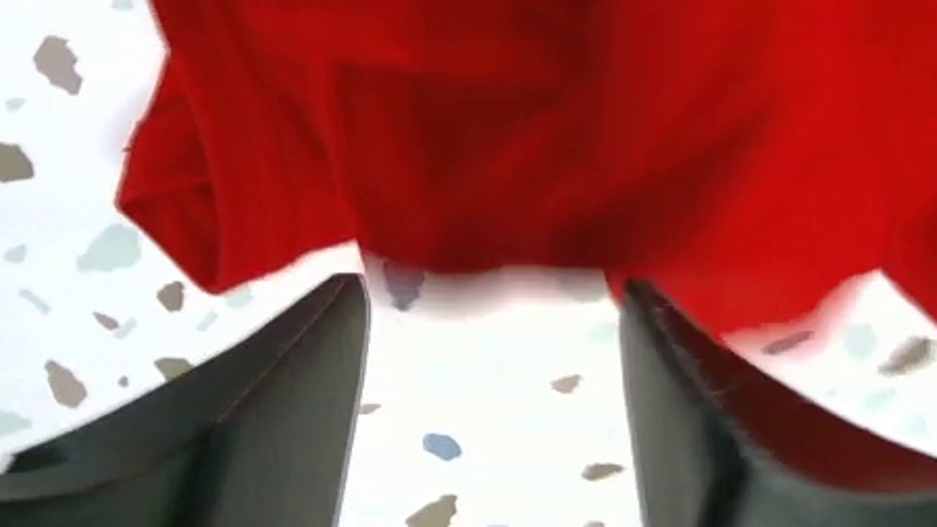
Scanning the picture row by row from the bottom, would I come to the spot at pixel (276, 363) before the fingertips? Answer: Yes
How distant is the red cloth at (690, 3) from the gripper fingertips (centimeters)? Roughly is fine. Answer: Approximately 9 cm
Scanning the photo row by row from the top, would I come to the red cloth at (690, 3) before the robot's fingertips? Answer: Yes
